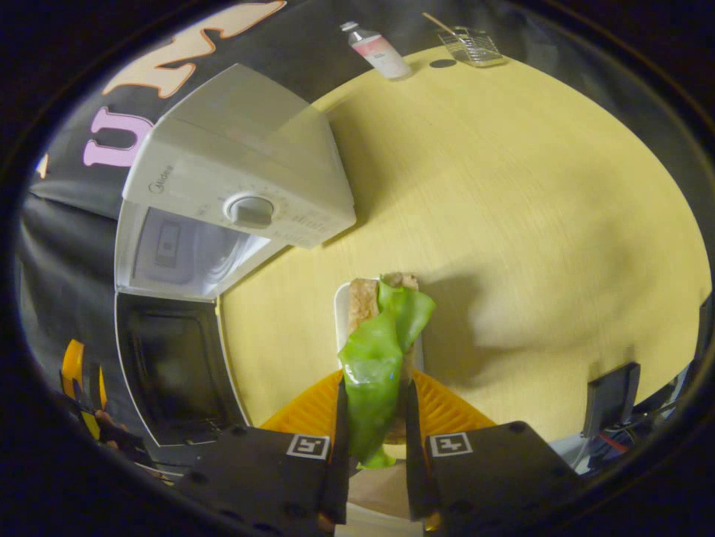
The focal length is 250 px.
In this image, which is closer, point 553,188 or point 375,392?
point 375,392

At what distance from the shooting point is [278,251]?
383mm

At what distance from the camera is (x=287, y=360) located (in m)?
0.332

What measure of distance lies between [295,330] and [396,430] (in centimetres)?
26.2

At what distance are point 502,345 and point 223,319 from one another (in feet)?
1.698

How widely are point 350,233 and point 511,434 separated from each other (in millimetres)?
287

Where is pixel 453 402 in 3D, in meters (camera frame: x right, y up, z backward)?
(0.045, -0.073, -0.091)

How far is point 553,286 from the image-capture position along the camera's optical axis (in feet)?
0.534

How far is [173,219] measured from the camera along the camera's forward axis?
433 millimetres

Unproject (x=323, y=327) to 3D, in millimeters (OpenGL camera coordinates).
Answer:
(-45, -86, -302)

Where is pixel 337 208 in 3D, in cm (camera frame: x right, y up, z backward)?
(-2.1, 7.2, -24.6)

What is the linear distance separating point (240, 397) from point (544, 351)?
545mm

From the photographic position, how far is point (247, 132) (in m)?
0.157

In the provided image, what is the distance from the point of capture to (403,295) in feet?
0.399

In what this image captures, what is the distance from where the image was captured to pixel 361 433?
3.27 inches

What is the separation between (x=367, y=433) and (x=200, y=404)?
0.510 metres

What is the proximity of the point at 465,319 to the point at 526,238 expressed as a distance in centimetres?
10.8

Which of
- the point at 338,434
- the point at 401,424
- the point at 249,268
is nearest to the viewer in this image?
the point at 338,434

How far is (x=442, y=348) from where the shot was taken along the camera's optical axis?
8.39 inches

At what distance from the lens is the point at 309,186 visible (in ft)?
0.688

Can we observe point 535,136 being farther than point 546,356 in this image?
Yes

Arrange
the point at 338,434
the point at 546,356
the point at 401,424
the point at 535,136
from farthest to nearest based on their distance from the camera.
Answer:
1. the point at 535,136
2. the point at 546,356
3. the point at 401,424
4. the point at 338,434

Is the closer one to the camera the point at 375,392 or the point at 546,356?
the point at 375,392
